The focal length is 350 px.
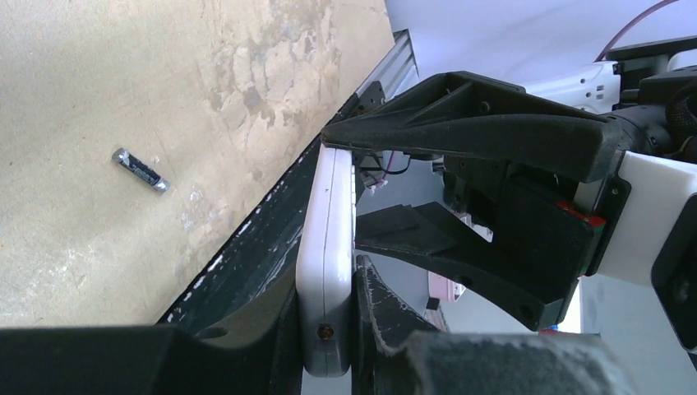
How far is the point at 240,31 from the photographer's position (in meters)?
0.341

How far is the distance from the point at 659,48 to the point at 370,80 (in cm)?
36.5

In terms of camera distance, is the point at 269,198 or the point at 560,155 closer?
the point at 560,155

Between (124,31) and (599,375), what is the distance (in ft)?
1.039

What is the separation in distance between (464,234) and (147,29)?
0.271 meters

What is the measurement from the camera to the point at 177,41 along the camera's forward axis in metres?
0.284

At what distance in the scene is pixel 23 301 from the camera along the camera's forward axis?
0.202 metres

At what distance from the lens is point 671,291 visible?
0.133m

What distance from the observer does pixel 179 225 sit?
28.7 cm

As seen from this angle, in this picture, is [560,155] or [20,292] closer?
[560,155]

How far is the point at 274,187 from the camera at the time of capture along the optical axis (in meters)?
0.384

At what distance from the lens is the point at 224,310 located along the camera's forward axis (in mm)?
323

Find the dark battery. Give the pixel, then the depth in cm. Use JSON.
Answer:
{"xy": [140, 170], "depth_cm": 25.1}

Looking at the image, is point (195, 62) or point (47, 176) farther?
point (195, 62)

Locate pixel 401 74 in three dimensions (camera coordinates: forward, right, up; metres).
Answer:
(0.680, 0.092, 0.243)

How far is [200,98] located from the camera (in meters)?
0.304

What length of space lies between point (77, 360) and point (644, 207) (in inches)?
6.95

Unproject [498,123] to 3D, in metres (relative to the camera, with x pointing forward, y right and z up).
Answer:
(0.141, 0.058, 0.031)
